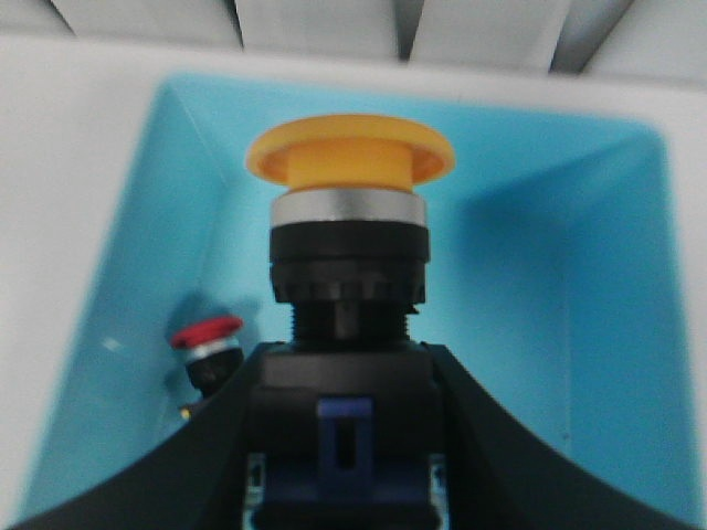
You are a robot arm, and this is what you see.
Q1. Given pixel <94, 385> and pixel <65, 243>, return the one closer to the camera. Answer in a sentence.
A1. The nearer one is pixel <94, 385>.

Q2. Given pixel <683, 76> and pixel <78, 504>, return the one closer to the camera. Answer in a sentence.
A2. The nearer one is pixel <78, 504>.

Q3. What is the direct line distance between pixel <683, 76> and pixel <48, 308>? I need it in cm. Tell me briefly.
A3. Looks like 43.5 cm.

Q4. Tell me the distance from the viewpoint to pixel <19, 255>. I need it in cm. Answer in a sentence.
A4. I'd say 34.2 cm.

